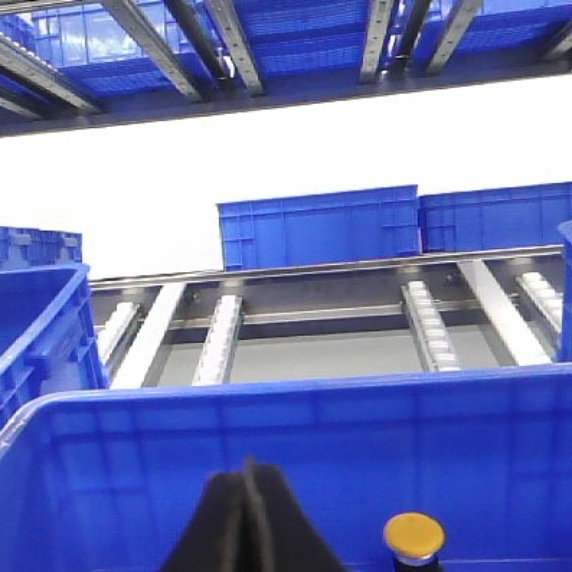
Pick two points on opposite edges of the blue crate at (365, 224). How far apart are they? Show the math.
True size ≈ 42.8 cm
Edges: (222, 237), (416, 220)
Size in pixels = √((416 - 222)² + (237 - 220)²) = 195 px
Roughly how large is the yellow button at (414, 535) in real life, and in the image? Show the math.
True size ≈ 3.9 cm
Edges: (383, 535), (444, 535)
Size in pixels = 444 - 383 = 61 px
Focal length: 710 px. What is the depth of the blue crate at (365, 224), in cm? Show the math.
Distance = focal length · true size / size in pixels = 710 · 42.8 / 195 = 155.8 cm
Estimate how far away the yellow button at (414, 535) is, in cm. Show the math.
Distance = focal length · true size / size in pixels = 710 · 3.9 / 61 = 45.4 cm
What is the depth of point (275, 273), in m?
1.210
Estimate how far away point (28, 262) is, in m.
1.781
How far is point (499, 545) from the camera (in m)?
0.538
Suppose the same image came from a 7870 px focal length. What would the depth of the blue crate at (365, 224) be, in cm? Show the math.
Distance = focal length · true size / size in pixels = 7870 · 42.8 / 195 = 1727.4 cm
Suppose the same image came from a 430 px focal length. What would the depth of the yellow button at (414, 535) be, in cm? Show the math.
Distance = focal length · true size / size in pixels = 430 · 3.9 / 61 = 27.5 cm
